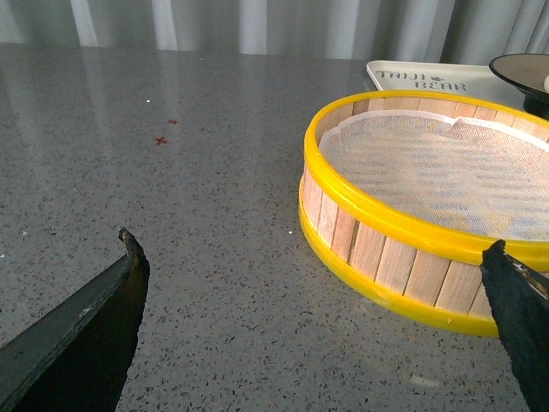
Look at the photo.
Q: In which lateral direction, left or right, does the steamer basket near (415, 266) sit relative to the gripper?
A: right
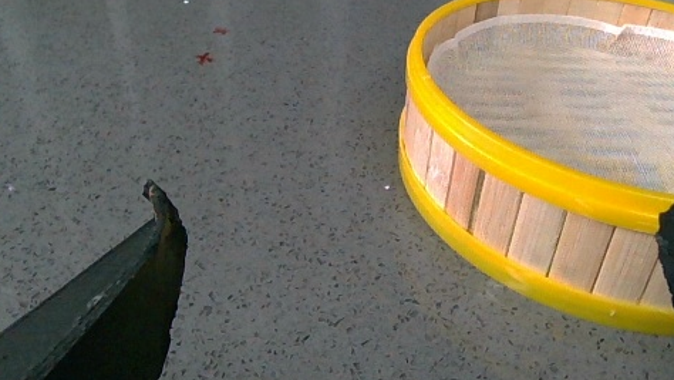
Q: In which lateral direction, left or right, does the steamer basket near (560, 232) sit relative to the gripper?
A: right
